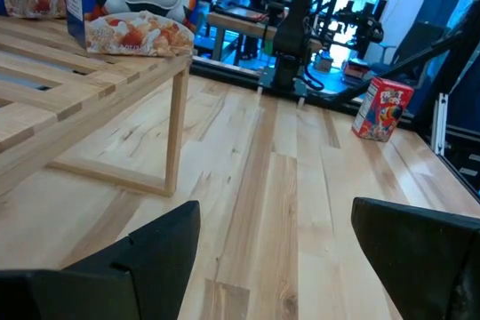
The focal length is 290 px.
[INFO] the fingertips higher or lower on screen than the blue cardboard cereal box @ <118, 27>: lower
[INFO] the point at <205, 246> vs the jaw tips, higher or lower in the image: lower
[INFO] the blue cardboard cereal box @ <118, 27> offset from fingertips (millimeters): left by 95, up by 75, forward by 106
